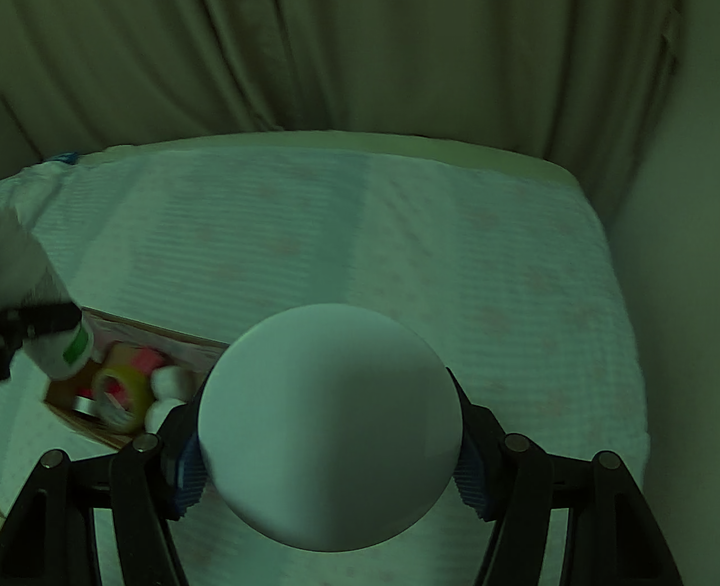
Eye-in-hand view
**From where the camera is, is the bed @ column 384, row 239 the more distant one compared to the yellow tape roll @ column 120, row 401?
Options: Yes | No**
Yes

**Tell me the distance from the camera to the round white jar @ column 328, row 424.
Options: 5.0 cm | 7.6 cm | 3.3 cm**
7.6 cm

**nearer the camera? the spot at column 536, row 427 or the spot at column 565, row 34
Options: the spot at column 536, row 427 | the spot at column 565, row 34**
the spot at column 536, row 427

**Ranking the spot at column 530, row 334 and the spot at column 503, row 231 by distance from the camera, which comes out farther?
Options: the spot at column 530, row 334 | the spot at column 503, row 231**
the spot at column 503, row 231

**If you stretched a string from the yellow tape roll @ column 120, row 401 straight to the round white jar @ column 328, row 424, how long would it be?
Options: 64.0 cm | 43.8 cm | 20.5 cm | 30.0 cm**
43.8 cm

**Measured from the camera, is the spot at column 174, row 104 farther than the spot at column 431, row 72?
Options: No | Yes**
Yes

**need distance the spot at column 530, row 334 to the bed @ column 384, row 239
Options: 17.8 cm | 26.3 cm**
26.3 cm

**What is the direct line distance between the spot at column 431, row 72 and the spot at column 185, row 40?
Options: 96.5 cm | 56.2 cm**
56.2 cm

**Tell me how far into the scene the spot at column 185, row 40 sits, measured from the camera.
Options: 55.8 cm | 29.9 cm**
55.8 cm

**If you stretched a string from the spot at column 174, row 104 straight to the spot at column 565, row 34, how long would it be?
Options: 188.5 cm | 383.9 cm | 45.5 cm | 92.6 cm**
92.6 cm

